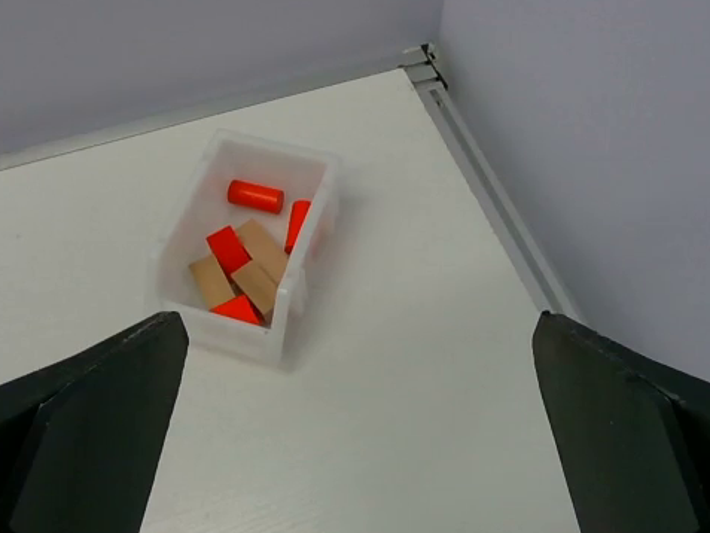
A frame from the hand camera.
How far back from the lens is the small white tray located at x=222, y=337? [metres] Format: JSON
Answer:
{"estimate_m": 0.494}
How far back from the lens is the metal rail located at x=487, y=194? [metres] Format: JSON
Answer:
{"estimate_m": 0.598}
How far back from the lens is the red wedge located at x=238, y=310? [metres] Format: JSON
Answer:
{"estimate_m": 0.489}
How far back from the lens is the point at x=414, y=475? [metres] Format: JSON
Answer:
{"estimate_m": 0.451}
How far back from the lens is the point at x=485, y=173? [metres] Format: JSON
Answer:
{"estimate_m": 0.612}
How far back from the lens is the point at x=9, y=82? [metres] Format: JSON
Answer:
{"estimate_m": 0.563}
